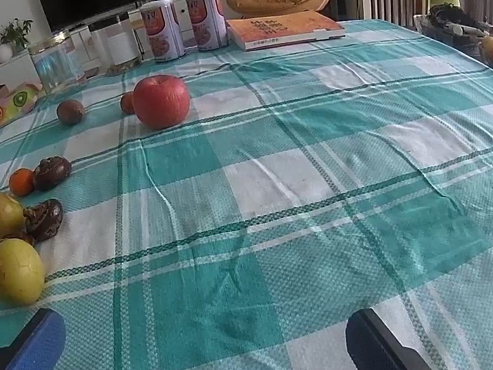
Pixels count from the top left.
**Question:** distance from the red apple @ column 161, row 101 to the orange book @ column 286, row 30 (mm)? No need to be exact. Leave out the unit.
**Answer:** 352

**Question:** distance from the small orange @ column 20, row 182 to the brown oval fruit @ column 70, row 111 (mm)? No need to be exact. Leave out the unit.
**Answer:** 156

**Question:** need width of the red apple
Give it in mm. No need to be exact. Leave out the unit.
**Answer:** 71

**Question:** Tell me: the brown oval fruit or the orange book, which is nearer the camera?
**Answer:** brown oval fruit

